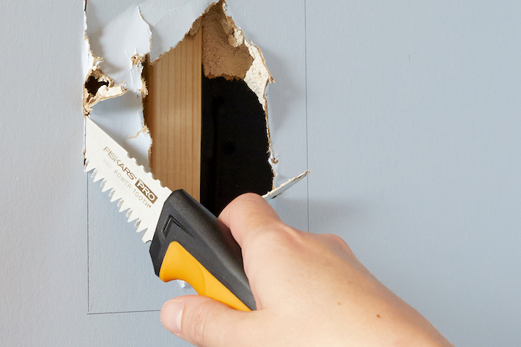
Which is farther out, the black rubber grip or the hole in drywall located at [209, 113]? hole in drywall
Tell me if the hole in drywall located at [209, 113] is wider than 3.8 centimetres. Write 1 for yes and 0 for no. 1
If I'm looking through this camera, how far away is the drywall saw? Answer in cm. 27.9
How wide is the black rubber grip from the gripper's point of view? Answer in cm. 3.8
